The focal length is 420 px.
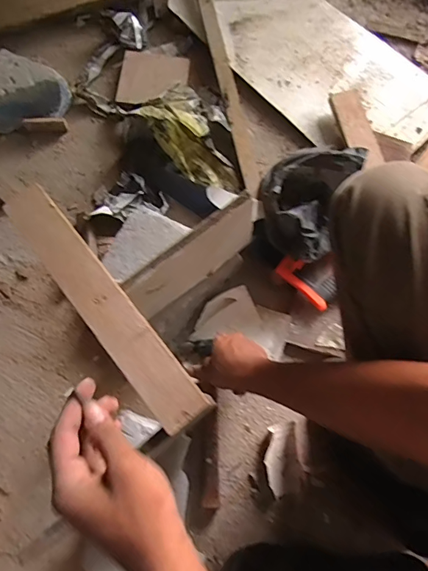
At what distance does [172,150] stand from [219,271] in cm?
24.3

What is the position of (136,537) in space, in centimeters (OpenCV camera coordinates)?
(-4.9, 16.0, 27.0)

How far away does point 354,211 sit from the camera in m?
0.384

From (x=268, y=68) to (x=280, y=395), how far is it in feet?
2.071

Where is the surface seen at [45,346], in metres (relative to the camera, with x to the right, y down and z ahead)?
(-0.276, 0.100, 0.695)

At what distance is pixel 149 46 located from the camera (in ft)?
2.780

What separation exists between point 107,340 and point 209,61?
0.600 meters

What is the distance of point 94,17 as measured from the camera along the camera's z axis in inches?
33.51

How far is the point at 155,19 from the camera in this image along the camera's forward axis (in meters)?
0.842

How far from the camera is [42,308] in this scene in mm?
710

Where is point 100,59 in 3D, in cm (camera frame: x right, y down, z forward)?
(-22.0, -43.7, 82.1)

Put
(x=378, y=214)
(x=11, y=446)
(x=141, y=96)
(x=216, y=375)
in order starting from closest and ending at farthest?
(x=378, y=214)
(x=216, y=375)
(x=11, y=446)
(x=141, y=96)

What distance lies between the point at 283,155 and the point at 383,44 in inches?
12.14

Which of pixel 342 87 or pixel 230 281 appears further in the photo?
pixel 342 87

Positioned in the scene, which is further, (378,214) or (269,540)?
(269,540)

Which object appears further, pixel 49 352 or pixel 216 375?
pixel 49 352

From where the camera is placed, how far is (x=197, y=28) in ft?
2.676

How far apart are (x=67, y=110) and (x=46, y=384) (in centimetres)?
49.2

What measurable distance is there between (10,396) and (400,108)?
0.854m

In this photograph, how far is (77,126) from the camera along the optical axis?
0.797 metres

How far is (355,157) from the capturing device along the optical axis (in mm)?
589

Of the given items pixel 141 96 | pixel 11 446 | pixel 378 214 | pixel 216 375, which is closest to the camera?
pixel 378 214

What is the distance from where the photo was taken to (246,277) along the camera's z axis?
2.271 ft
